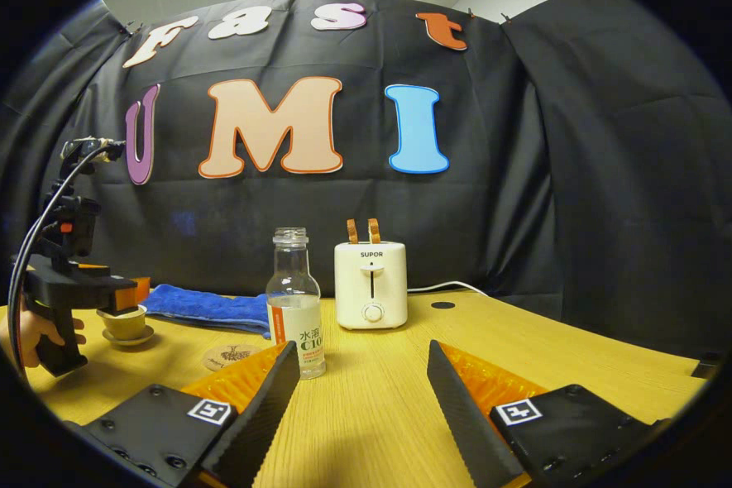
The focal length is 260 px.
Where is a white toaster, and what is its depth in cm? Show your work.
Location: (368, 263)
Opposite edges: (335, 286), (406, 284)
Span in pixels = √((406 - 335)² + (286 - 284)²) = 71 px
Real span ≈ 12.4 cm
Distance = focal length · real span / span in pixels = 260 · 12.4 / 71 = 45.4 cm
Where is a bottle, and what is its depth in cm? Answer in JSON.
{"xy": [294, 314], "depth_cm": 27.0}
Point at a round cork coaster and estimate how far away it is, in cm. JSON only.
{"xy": [221, 356], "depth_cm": 30.4}
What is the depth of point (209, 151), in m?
0.590
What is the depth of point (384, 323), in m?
0.446
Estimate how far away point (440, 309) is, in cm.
57.1
